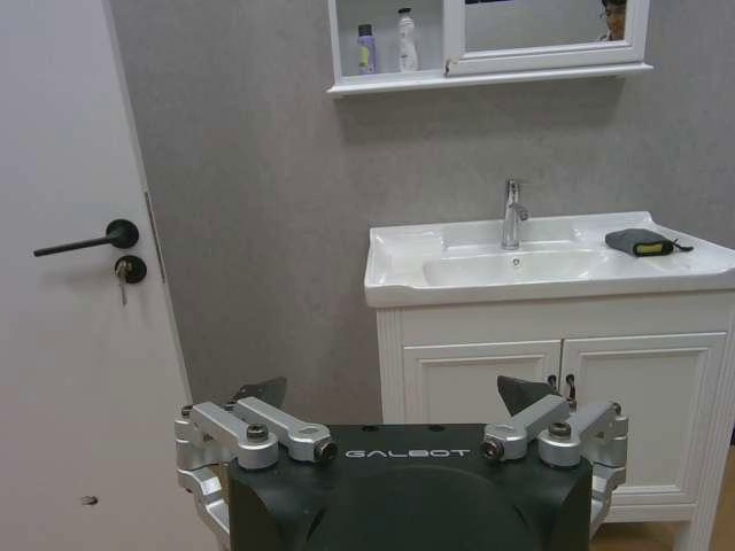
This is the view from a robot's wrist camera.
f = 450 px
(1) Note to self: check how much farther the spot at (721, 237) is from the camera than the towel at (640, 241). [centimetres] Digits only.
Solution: 21.4
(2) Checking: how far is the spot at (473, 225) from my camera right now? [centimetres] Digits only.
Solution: 130.4
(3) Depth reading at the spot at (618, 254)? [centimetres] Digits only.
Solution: 115.2
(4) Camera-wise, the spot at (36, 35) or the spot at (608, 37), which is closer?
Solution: spot at (36, 35)
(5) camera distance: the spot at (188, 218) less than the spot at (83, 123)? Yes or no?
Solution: no
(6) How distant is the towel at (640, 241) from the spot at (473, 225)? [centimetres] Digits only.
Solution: 42.2
